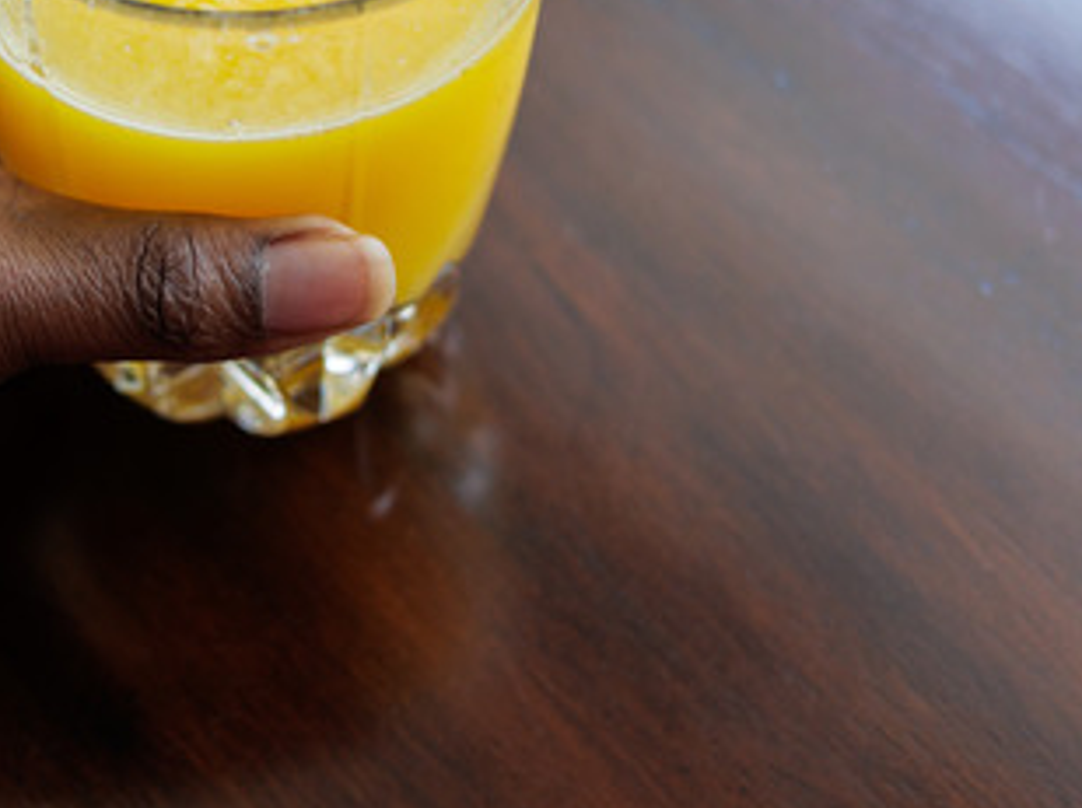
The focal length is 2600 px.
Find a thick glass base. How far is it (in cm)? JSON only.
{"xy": [288, 372], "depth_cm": 38.3}
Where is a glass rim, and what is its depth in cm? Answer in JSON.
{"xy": [302, 12], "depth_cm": 31.2}
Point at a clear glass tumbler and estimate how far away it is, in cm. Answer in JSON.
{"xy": [274, 68], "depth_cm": 32.4}
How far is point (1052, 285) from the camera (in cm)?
38.3
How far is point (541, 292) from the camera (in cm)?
39.2
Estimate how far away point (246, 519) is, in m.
0.368
